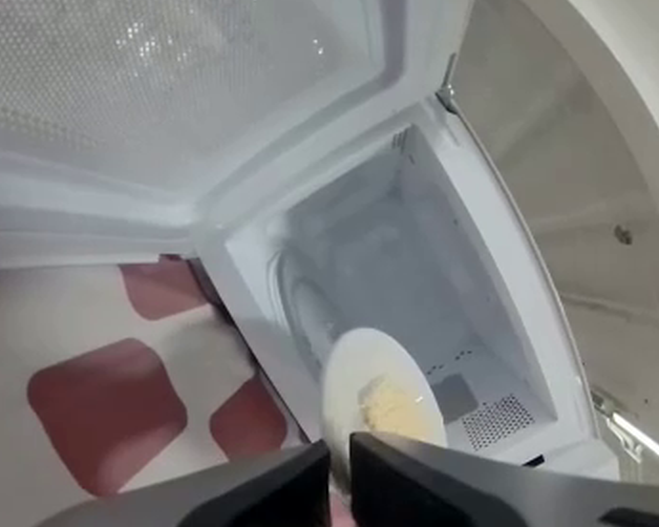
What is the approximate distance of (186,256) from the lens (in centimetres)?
22.3

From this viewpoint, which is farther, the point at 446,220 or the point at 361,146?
the point at 446,220

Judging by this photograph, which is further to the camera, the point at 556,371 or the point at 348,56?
the point at 556,371

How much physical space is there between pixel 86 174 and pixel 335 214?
35.9 cm

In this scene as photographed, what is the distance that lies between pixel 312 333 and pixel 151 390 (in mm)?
172

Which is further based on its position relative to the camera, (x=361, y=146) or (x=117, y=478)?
(x=361, y=146)

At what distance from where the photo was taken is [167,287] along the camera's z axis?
20.5cm

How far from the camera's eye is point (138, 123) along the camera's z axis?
0.101m

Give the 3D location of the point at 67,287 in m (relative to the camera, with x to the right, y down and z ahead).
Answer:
(-0.146, 0.009, 0.128)

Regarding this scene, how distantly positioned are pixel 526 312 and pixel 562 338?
4.1 cm

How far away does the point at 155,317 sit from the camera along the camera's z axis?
179mm

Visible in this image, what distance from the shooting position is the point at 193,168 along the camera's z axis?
0.494 ft

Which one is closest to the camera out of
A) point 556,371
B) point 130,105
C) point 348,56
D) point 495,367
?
point 130,105

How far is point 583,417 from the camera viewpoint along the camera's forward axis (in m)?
0.182

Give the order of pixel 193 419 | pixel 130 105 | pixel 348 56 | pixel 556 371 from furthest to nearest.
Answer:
pixel 556 371, pixel 193 419, pixel 348 56, pixel 130 105

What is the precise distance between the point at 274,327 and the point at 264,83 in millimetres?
173

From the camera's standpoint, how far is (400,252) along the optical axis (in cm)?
45.3

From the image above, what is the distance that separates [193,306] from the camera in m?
0.223

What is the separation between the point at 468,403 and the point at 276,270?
26.9cm

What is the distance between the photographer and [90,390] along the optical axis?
0.364 ft

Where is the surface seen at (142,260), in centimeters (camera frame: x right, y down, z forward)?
(-12.9, -0.4, 18.0)

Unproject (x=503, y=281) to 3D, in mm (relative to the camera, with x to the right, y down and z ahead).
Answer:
(129, 11, 196)

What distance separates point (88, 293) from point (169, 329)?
0.061 metres
